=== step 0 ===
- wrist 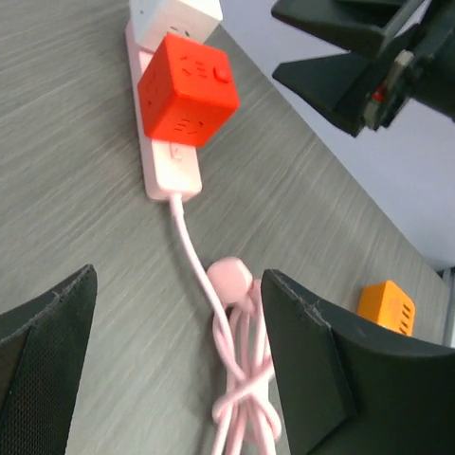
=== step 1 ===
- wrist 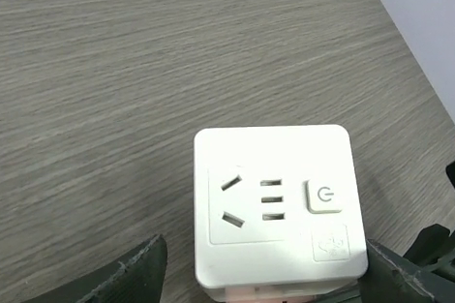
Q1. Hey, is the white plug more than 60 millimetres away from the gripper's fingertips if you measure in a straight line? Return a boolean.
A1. False

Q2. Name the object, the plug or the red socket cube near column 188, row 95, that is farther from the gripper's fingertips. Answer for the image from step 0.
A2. The plug

